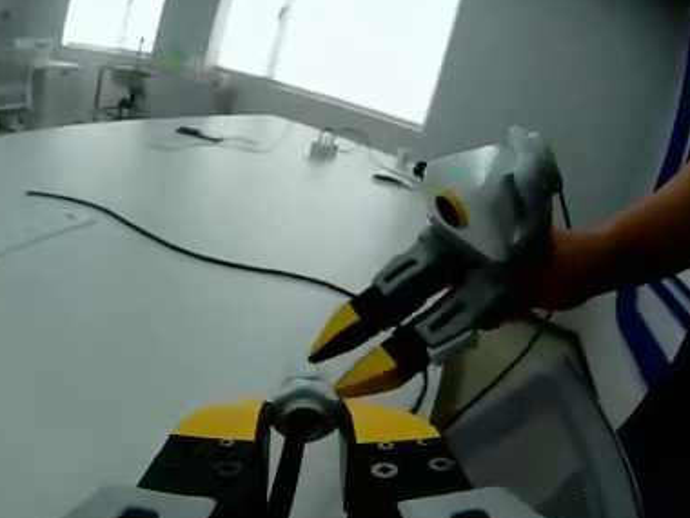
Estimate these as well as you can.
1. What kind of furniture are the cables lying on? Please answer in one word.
Table
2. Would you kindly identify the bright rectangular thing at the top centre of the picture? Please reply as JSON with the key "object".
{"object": "window"}
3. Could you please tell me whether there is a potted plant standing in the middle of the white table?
No, there isn't.
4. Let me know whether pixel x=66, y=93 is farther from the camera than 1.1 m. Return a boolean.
True
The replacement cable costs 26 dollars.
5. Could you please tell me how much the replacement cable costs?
The replacement cable costs 26 dollars.
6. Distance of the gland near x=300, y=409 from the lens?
Depth: 0.11 m.
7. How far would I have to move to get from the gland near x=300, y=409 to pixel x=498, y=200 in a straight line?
It's about 0.16 m.
